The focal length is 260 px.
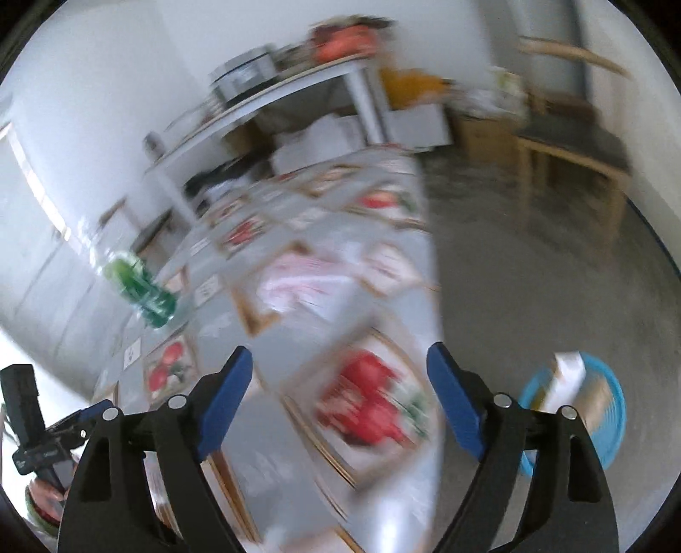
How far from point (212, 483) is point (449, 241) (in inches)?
39.18

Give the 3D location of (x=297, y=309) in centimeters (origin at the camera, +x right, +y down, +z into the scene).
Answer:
(-4.4, 3.2, 29.0)

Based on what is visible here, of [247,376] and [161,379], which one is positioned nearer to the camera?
[247,376]

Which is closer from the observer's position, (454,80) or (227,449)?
(227,449)

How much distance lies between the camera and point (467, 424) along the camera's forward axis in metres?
0.067

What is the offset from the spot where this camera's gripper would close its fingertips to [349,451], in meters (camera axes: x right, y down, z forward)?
(0.008, 0.087, 0.032)

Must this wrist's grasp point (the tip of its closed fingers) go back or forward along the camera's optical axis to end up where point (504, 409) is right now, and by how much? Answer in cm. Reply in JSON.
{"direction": "back", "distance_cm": 6.5}

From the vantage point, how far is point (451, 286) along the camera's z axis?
793mm

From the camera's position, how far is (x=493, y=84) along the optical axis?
4.030 feet

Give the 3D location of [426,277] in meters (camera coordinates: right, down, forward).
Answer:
(0.103, -0.003, 0.288)

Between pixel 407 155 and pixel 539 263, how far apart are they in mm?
600

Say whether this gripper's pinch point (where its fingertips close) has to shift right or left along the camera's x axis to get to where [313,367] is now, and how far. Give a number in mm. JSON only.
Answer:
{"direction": "left", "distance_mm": 22}

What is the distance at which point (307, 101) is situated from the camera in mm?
1559

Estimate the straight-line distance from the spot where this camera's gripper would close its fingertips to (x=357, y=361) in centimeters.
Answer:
9.2

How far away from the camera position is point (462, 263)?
83.7 cm

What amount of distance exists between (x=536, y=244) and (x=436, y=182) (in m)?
0.647

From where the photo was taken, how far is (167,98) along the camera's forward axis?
146.9cm

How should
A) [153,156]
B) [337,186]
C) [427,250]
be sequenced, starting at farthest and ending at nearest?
[153,156] → [337,186] → [427,250]

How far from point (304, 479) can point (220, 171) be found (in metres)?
1.453

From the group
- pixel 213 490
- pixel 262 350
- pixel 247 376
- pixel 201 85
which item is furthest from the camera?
pixel 201 85

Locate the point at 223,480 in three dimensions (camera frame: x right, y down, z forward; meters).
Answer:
(-0.104, 0.184, 0.172)

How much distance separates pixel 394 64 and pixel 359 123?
2.573 feet

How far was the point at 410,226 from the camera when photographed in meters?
0.340

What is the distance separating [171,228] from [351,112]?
51.99 inches

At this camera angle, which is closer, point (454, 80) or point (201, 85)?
point (454, 80)

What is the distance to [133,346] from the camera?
1.240ft

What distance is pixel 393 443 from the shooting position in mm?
163
